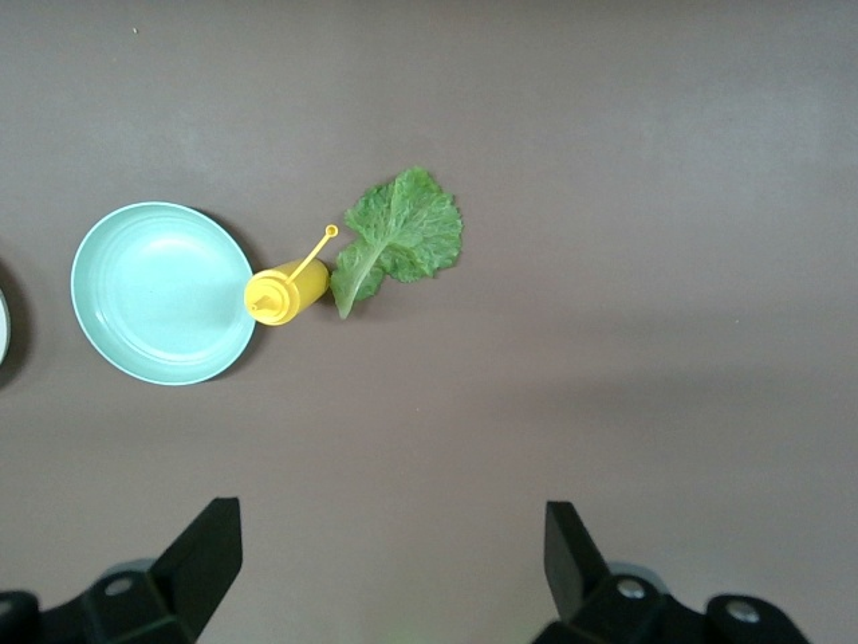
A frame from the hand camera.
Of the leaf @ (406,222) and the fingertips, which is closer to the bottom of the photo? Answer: The fingertips
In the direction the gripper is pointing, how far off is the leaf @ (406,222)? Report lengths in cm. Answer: 40.0
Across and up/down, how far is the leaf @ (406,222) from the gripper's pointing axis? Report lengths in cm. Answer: left 1.2 and up 12.2
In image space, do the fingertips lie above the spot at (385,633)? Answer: Yep
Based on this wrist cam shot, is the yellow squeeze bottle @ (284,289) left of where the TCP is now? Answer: Yep
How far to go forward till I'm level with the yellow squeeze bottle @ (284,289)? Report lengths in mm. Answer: 276
